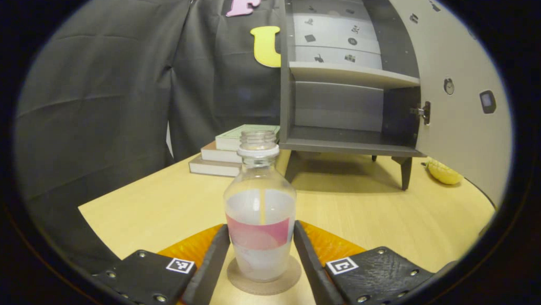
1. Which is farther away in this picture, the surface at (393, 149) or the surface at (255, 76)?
The more distant is the surface at (255, 76).
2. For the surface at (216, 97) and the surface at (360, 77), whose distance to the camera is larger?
The surface at (216, 97), it's more distant.
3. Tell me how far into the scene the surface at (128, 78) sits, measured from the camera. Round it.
Roughly 22in.
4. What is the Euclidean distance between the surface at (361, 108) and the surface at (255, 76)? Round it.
roughly 23in
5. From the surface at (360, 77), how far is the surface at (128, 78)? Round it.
That's roughly 42in.
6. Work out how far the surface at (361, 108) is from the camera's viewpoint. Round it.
The surface at (361, 108) sits about 22in away.
